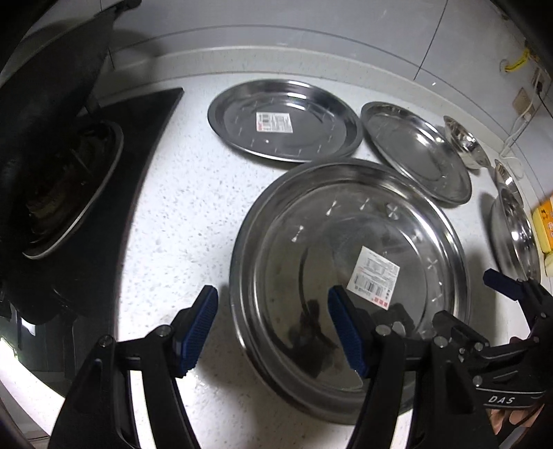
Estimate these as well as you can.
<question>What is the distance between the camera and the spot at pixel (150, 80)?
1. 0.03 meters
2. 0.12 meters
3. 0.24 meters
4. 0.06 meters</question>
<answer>3</answer>
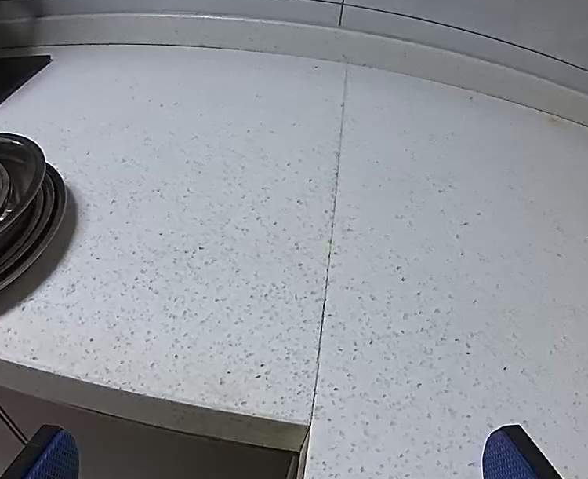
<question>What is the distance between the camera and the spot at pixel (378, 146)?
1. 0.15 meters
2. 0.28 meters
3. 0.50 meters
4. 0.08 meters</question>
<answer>3</answer>
